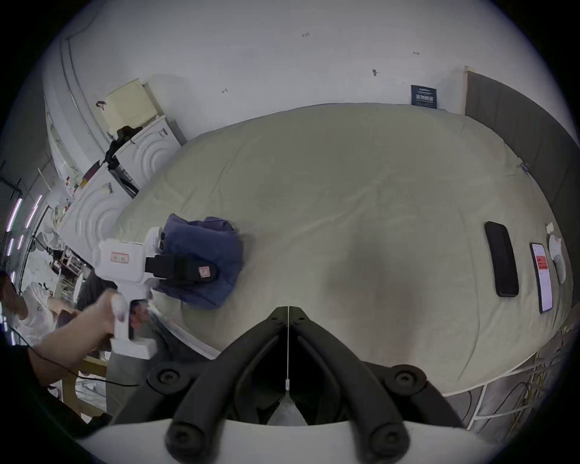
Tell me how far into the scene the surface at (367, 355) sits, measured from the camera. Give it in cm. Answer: About 16.4 cm.
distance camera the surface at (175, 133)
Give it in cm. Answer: It's 125.2 cm away.
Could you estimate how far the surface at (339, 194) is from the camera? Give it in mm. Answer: Approximately 327 mm.
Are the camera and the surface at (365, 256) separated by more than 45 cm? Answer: No.
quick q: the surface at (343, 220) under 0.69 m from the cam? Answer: Yes.
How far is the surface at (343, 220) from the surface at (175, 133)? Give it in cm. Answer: My estimate is 180.7 cm.
